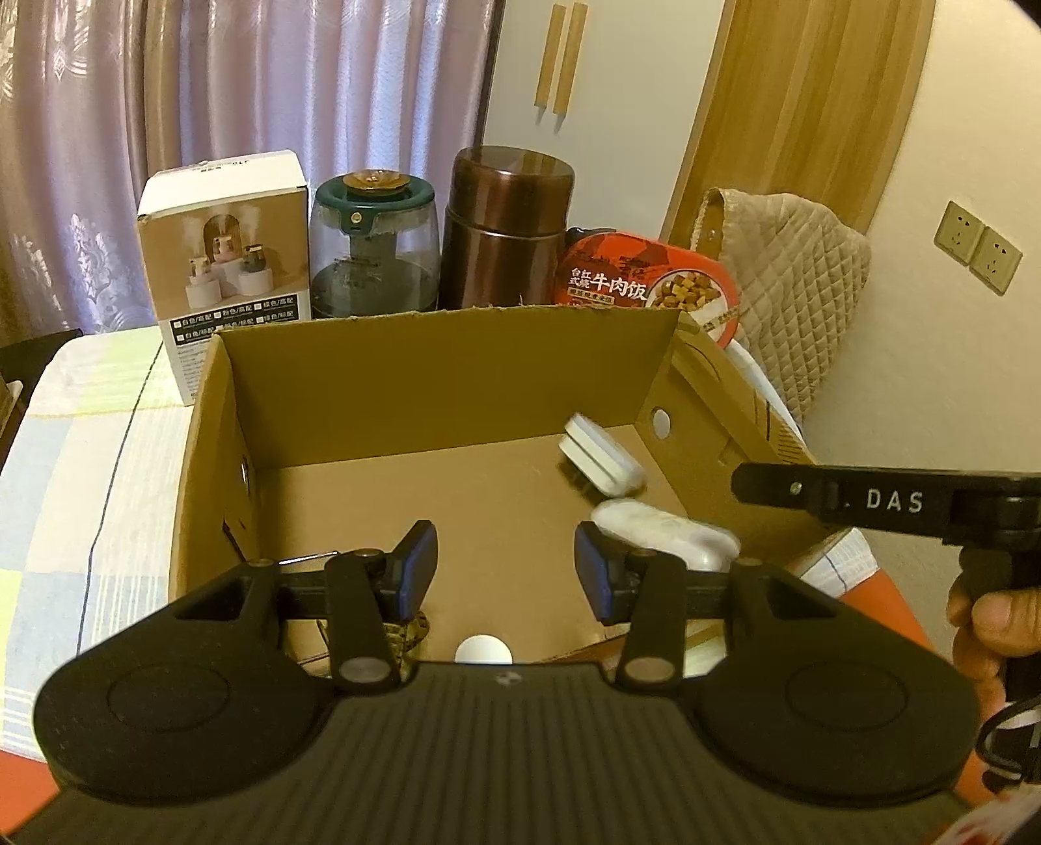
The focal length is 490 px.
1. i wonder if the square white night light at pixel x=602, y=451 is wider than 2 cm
Yes
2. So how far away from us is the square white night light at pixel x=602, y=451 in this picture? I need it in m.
Around 0.339 m
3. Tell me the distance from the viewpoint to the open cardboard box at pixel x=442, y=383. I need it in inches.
Around 12.9 in
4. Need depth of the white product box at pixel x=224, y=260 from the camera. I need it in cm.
Around 29.9 cm
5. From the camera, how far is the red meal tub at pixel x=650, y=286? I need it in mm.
Around 471 mm
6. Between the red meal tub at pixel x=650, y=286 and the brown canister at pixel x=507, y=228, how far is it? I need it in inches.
Around 6.7 in
